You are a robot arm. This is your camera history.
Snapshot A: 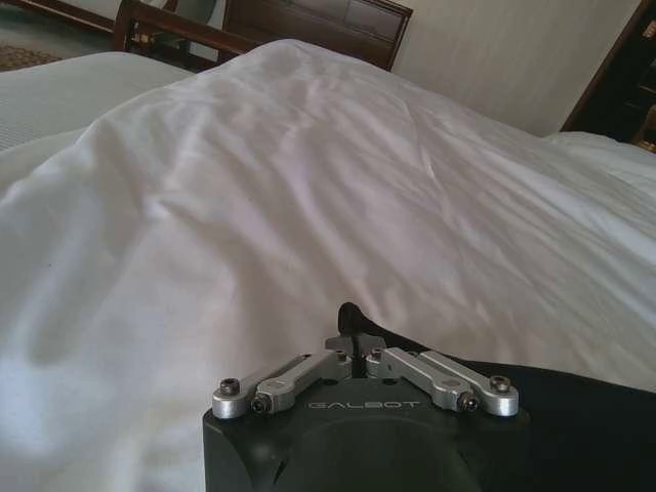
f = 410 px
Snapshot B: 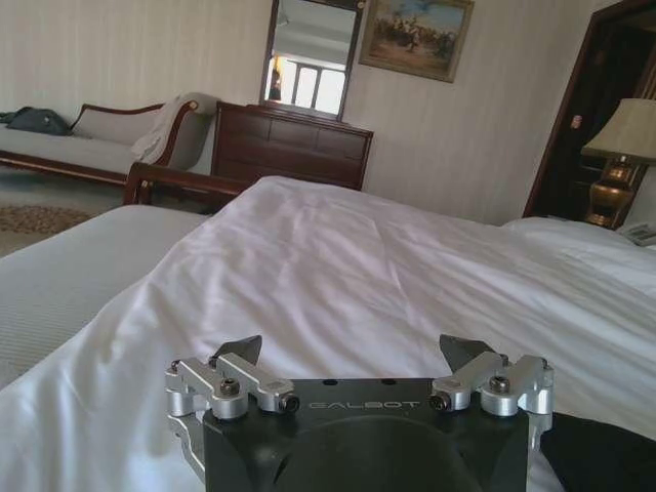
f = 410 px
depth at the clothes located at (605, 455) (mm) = 378
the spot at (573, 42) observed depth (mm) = 3293
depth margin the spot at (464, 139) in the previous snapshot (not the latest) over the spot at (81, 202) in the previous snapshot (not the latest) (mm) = 582
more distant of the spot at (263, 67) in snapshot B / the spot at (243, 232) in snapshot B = spot at (263, 67) in snapshot B
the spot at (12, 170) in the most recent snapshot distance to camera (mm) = 3213
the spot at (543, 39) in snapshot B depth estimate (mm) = 3279
